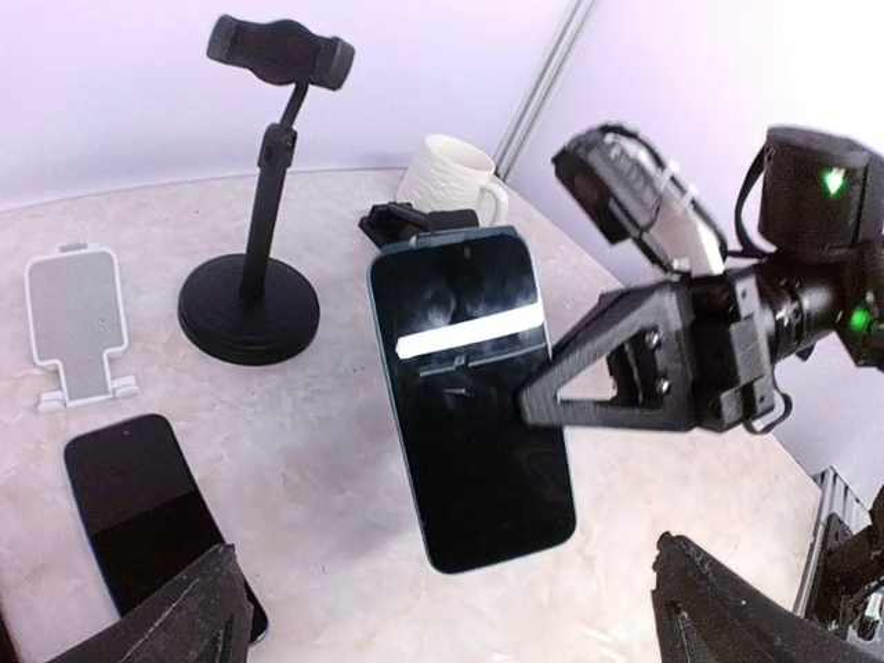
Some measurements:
[request] side-to-side offset of the phone from fingertips
(in mm)
[reply] Right 10 millimeters
[request] How far should I advance the hand so its fingertips are level with the phone, in mm?
[reply] Around 105 millimeters
